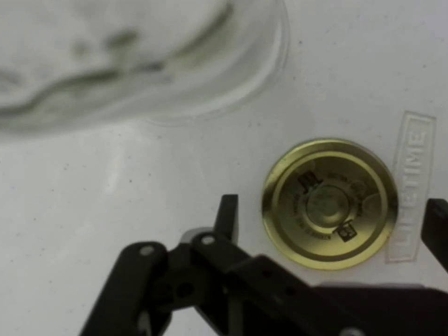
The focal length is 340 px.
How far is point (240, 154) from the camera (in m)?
0.172
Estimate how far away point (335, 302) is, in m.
0.083
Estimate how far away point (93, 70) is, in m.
0.169
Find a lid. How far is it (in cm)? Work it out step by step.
Location: (328, 243)
Endpoints: (262, 204), (397, 204)
Size in the image = 397 - 262 = 135 px
Physical size ≈ 6.7 cm
Distance = focal length × physical size / size in the image = 340 × 6.7 / 135 = 16.9 cm
